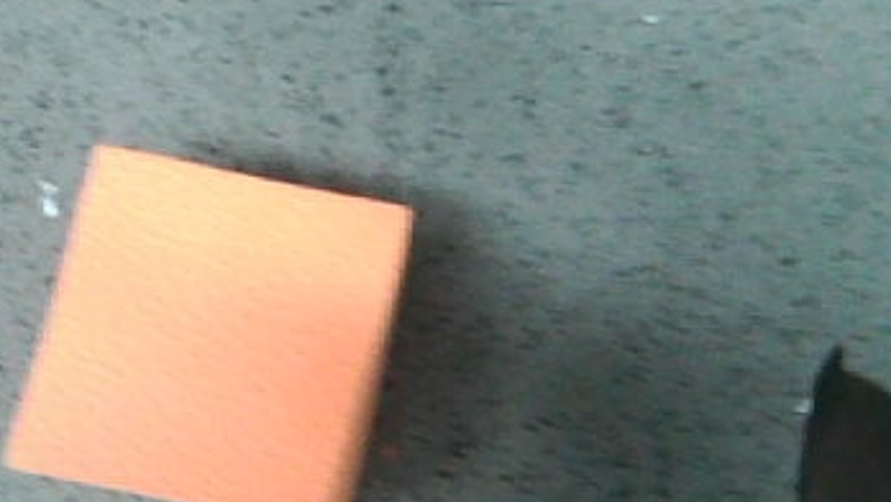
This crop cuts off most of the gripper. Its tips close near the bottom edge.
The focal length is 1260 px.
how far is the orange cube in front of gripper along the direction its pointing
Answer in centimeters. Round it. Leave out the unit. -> 10
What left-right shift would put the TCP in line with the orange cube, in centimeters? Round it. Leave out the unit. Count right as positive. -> -3
